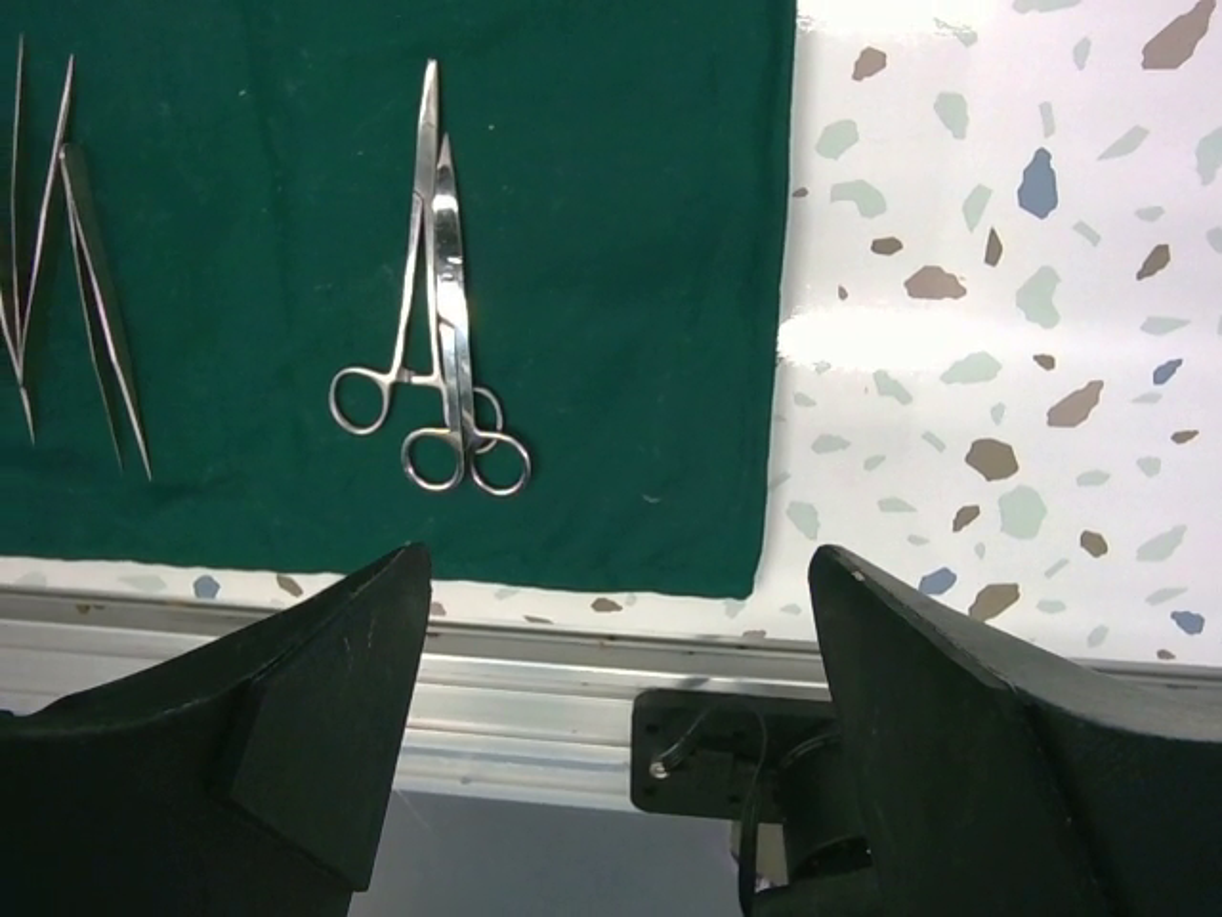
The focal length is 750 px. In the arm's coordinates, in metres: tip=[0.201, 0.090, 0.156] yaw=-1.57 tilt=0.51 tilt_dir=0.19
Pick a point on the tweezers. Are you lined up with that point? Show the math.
Tweezers: at (104, 325)
Where the gripper would land: (665, 373)
Gap right in the picture ≈ -0.224 m
Gap up in the picture ≈ 0.016 m
Picture right, in the arm's axes = (cos(yaw), sin(yaw)) = (cos(-1.57), sin(-1.57)) = (0.001, -1.000)
Picture up, in the arm's axes = (-sin(yaw), cos(yaw)) = (1.000, 0.001)
Move = gap right · picture right + gap up · picture up = -0.224 · (0.001, -1.000) + 0.016 · (1.000, 0.001) = (0.016, 0.224) m
Target = tip + move = (0.201, 0.090) + (0.016, 0.224) = (0.217, 0.314) m
Length of the move = √(0.016² + 0.224²) = 0.225 m
Lined up (within 0.02 m)? 0.225 ≥ 0.02, so no
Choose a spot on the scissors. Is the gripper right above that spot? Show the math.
Scissors: at (434, 224)
Where the gripper would land: (665, 373)
Gap right in the picture ≈ -0.084 m
Gap up in the picture ≈ 0.054 m
Picture right, in the arm's axes = (cos(yaw), sin(yaw)) = (cos(-1.57), sin(-1.57)) = (0.001, -1.000)
Picture up, in the arm's axes = (-sin(yaw), cos(yaw)) = (1.000, 0.001)
Move = gap right · picture right + gap up · picture up = -0.084 · (0.001, -1.000) + 0.054 · (1.000, 0.001) = (0.054, 0.084) m
Target = tip + move = (0.201, 0.090) + (0.054, 0.084) = (0.255, 0.174) m
Length of the move = √(0.054² + 0.084²) = 0.100 m
Lined up (within 0.02 m)? 0.100 ≥ 0.02, so no
